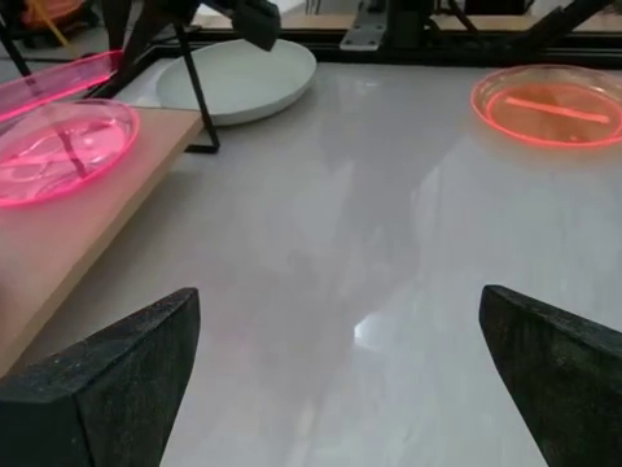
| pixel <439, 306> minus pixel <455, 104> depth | -6.8 inches. |
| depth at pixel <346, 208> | 13.8 inches. |
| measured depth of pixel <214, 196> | 14.9 inches. |
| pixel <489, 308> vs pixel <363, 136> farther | Pixel <363, 136>. |
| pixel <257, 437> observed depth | 9.0 inches. |
